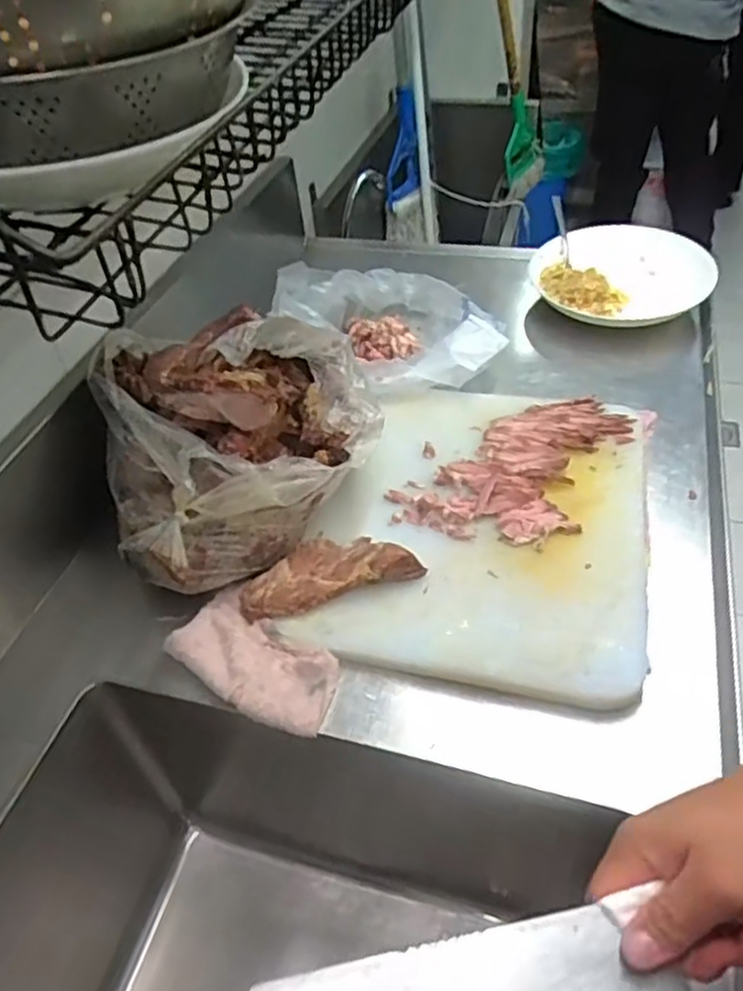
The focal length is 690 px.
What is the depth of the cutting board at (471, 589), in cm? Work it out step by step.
Opposite edges: (277, 623), (648, 623)
True size ≈ 39.4 cm
Apparent size = 648 - 277 = 371 px
Distance = focal length · true size / apparent size = 690 · 39.4 / 371 = 73.3 cm
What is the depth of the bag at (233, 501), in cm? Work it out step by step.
Opposite edges: (100, 412), (382, 412)
True size ≈ 30.3 cm
Apparent size = 382 - 100 = 282 px
Distance = focal length · true size / apparent size = 690 · 30.3 / 282 = 74.1 cm
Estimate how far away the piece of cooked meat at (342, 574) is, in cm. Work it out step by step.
Opposite edges: (239, 608), (415, 555)
True size ≈ 18.0 cm
Apparent size = √((415 - 239)² + (608 - 555)²) = 184 px
Distance = focal length · true size / apparent size = 690 · 18.0 / 184 = 67.5 cm
